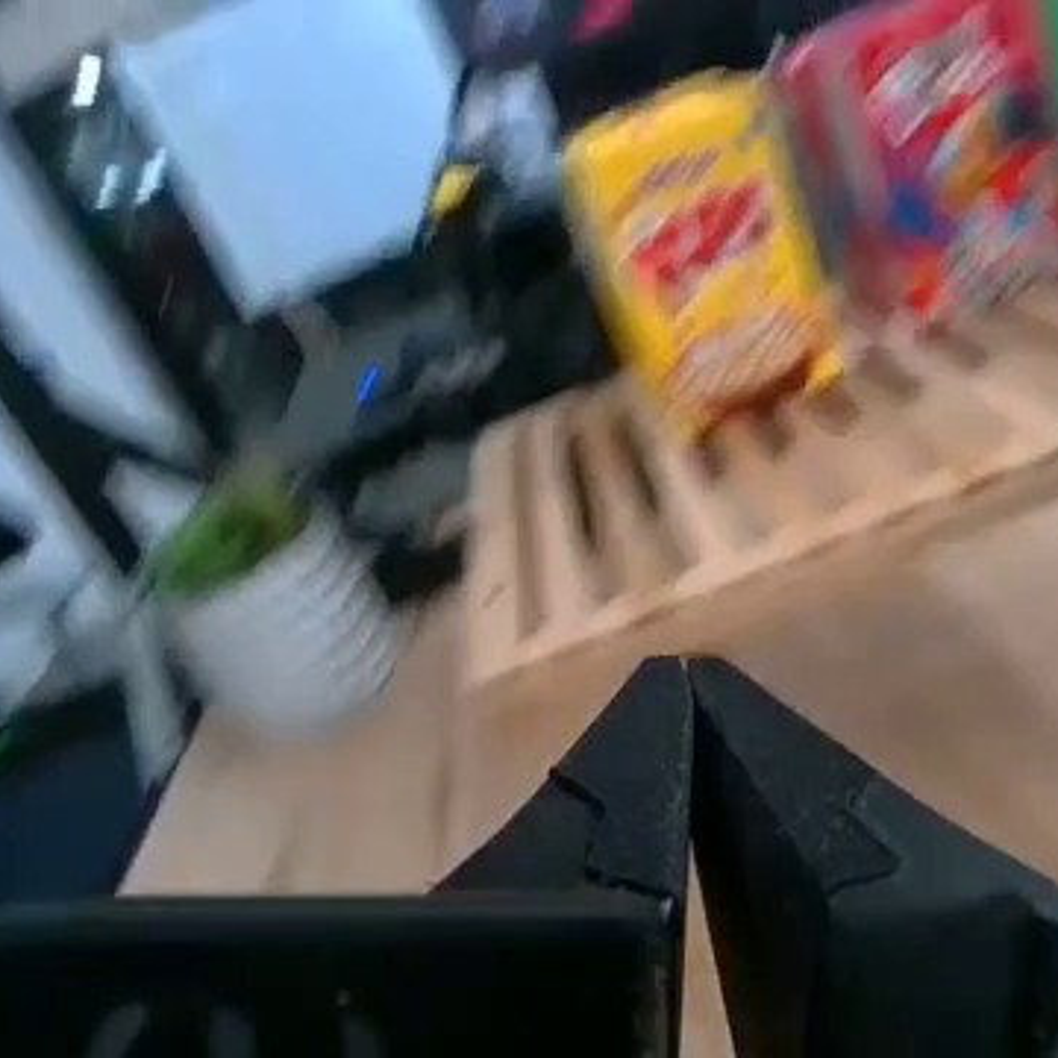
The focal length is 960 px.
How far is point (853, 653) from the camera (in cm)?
51.4
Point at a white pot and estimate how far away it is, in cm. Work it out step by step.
Location: (286, 642)
Edges: (204, 693), (375, 585)
Span in the image = √((375 - 204)² + (693 - 585)²) = 202 px
Physical span ≈ 13.7 cm
Distance = focal length · physical span / span in the image = 960 · 13.7 / 202 = 65.1 cm
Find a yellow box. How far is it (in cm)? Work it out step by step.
Location: (692, 233)
Edges: (645, 102), (757, 402)
Span in the image = √((757 - 645)² + (402 - 102)²) = 320 px
Physical span ≈ 12.5 cm
Distance = focal length · physical span / span in the image = 960 · 12.5 / 320 = 37.5 cm
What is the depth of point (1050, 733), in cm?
41.7
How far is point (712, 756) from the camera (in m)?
0.085
